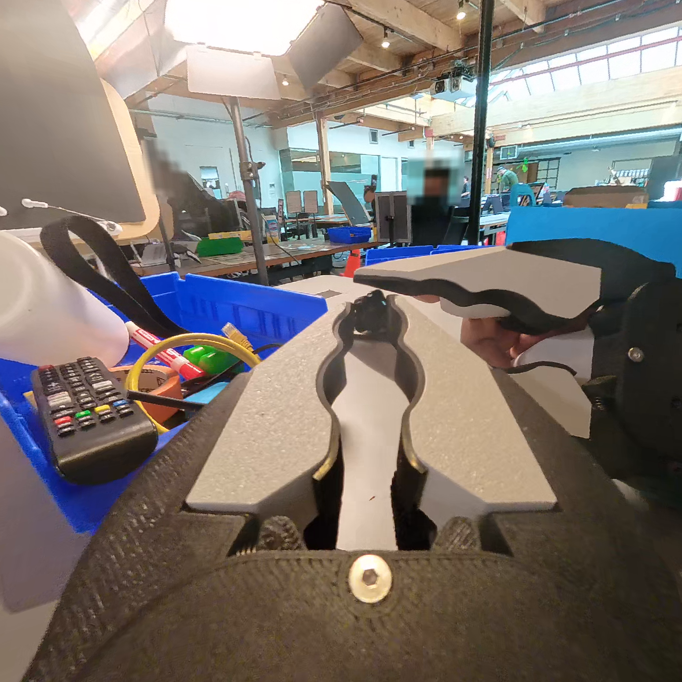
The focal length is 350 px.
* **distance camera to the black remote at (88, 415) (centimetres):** 21.7
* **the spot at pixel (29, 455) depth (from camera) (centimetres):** 17.9
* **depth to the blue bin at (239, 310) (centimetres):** 40.1
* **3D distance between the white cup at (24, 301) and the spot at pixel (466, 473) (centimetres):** 26.3
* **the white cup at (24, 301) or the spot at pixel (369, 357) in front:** spot at pixel (369, 357)
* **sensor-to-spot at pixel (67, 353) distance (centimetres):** 29.1
